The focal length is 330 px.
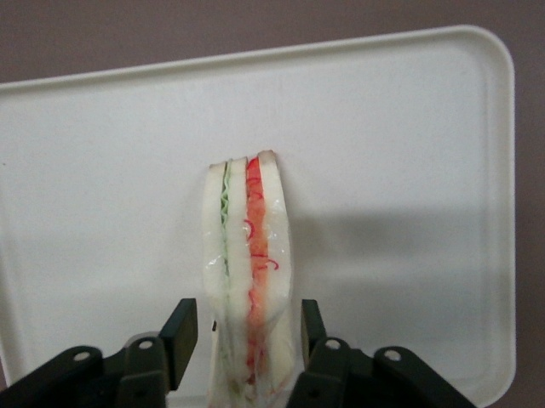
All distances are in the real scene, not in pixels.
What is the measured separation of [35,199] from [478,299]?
0.333 metres

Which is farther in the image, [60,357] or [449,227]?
[449,227]

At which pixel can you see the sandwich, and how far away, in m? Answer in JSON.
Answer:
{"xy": [246, 230], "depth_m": 0.182}

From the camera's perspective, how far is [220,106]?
0.227 meters

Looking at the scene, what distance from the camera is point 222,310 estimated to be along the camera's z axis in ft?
0.521

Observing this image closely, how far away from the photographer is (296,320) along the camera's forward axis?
0.245 m

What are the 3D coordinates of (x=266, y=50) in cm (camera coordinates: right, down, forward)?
(-0.6, -10.5, 21.8)

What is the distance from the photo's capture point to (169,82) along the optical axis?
0.226 m

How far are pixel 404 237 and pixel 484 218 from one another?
0.189 feet

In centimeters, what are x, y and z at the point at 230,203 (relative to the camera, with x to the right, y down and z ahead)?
(-2.6, -0.3, 19.2)

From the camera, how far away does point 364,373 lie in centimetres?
10.6

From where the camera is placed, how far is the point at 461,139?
0.224 meters

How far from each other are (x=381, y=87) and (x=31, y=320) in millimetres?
313

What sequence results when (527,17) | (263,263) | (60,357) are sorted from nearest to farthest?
(60,357) < (263,263) < (527,17)

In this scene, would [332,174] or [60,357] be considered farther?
[332,174]

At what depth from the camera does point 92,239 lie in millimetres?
244

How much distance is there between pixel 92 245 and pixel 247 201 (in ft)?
0.443

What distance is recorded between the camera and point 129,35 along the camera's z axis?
0.223 meters

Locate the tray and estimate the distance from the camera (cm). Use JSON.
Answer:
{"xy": [408, 127], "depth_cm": 22.4}
